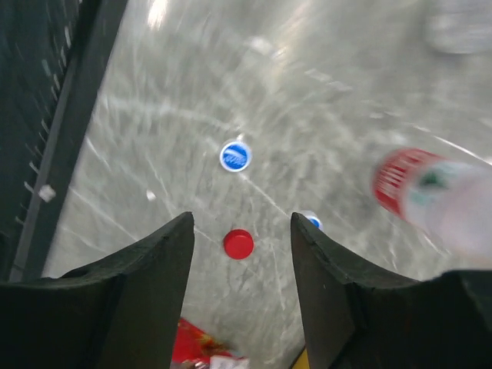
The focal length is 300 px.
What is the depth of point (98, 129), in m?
0.278
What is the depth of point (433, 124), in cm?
32.2
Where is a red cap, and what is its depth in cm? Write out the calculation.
Position in the image: (239, 243)
Edges: (223, 244), (254, 244)
Span in the image = 254 - 223 = 31 px
Physical span ≈ 3.3 cm
Distance from the camera = focal length * physical span / span in the image = 300 * 3.3 / 31 = 31.9 cm
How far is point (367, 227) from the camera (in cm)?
34.8
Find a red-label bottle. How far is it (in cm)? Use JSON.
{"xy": [419, 188], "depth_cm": 22.2}
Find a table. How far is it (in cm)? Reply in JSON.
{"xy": [154, 115], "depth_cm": 28.1}
